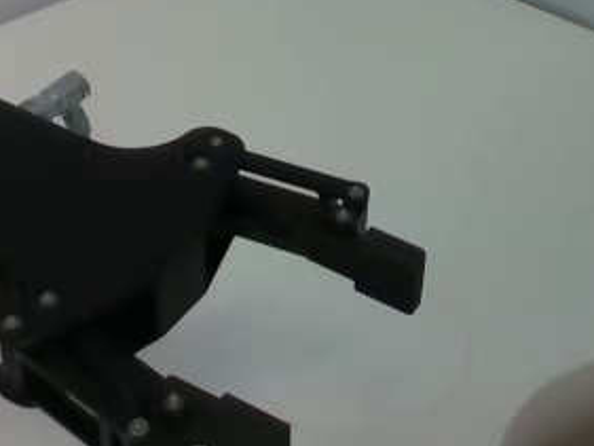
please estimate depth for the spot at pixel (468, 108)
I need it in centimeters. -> 64.0 centimeters
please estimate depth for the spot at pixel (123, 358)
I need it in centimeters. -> 30.0 centimeters
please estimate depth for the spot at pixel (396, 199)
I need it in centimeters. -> 58.4 centimeters
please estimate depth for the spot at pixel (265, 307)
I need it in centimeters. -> 53.9 centimeters
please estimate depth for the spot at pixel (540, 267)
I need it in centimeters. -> 52.1 centimeters
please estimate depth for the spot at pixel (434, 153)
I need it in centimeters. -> 61.2 centimeters
